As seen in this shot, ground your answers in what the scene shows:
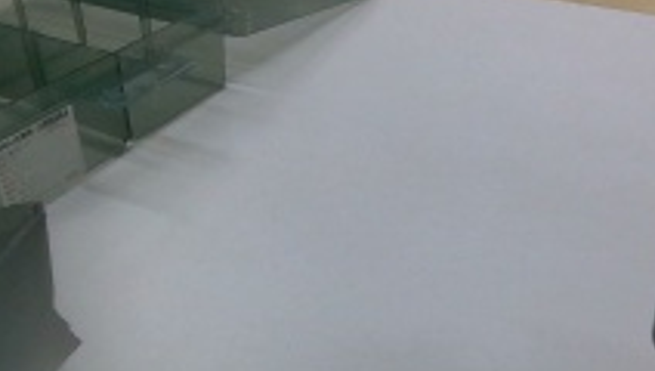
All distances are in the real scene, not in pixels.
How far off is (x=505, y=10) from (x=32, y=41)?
247 millimetres

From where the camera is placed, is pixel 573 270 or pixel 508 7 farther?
pixel 508 7

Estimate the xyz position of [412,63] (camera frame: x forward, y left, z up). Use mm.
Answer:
(325, -40, 59)

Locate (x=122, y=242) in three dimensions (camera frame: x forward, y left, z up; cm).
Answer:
(21.8, 6.8, -1.9)

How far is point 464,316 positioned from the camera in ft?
0.620

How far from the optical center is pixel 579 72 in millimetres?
312

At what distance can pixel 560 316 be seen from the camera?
18.9 cm

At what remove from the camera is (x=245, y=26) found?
319 millimetres

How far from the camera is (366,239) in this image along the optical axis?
0.217 metres

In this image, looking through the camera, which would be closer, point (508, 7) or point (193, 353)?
point (193, 353)

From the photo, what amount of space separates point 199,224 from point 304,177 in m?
0.043

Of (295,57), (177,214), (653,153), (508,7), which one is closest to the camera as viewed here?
(177,214)

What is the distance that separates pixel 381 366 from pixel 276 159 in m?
0.105

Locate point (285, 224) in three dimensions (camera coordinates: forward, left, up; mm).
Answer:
(225, 14, -13)

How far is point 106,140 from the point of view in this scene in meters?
0.251

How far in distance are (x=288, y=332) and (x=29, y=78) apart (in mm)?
172

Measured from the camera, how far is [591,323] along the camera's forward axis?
0.611 feet

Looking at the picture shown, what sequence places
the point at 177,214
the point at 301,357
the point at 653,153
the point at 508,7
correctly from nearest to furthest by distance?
the point at 301,357 → the point at 177,214 → the point at 653,153 → the point at 508,7

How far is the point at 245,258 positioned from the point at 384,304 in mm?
47

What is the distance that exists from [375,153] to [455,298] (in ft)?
0.266

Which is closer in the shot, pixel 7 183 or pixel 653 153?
pixel 7 183

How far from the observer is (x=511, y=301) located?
0.194m

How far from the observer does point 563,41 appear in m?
0.341
